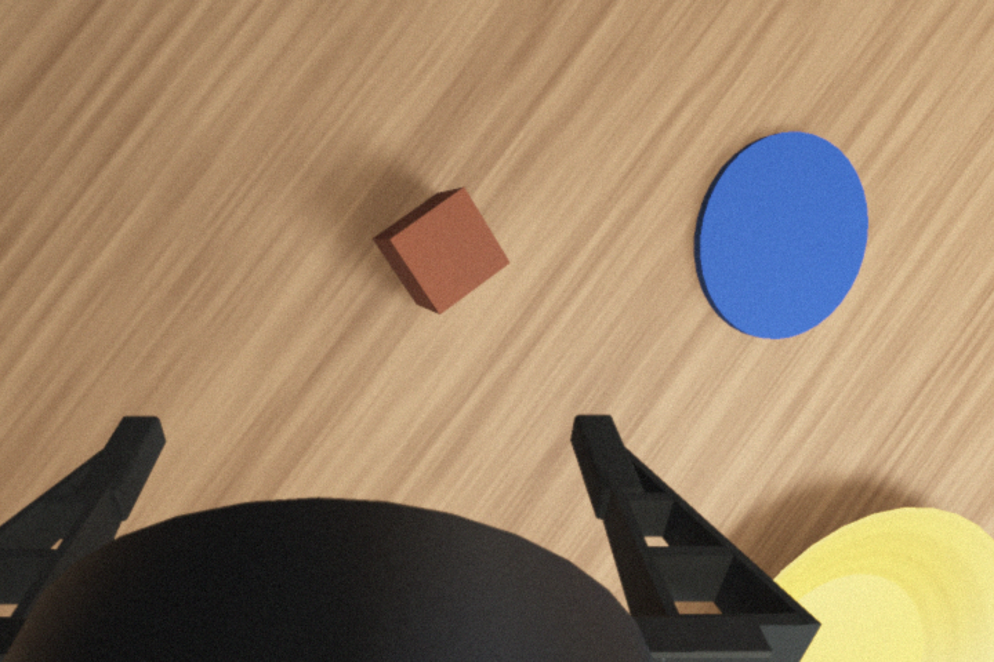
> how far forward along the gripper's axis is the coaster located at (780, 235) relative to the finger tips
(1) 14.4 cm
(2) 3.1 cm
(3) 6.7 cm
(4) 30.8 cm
(1) 14.4 cm
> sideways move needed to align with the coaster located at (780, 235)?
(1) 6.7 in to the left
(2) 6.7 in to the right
(2) 6.7 in to the right
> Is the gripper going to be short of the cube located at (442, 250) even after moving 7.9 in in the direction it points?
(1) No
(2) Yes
(1) No
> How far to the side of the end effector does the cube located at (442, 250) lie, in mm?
20 mm to the right
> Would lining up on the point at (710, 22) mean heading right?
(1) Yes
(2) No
(1) Yes
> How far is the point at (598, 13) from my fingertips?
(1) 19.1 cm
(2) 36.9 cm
(1) 19.1 cm
